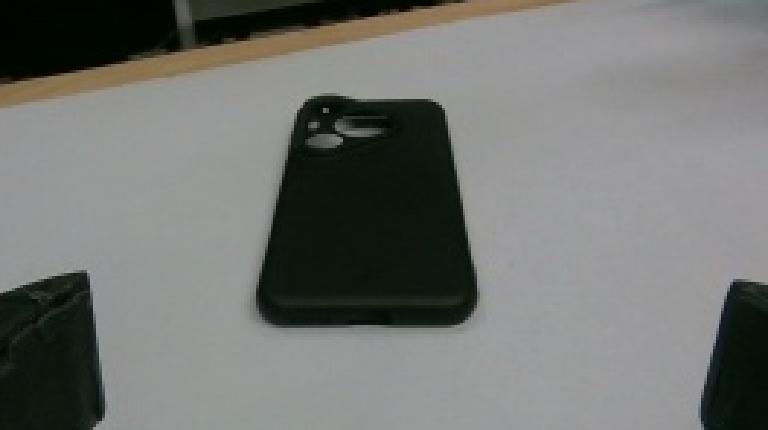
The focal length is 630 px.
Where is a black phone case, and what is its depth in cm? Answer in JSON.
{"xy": [368, 213], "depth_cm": 25.6}
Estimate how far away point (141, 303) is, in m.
0.235
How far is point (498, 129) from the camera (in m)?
0.327
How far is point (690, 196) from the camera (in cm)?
27.3
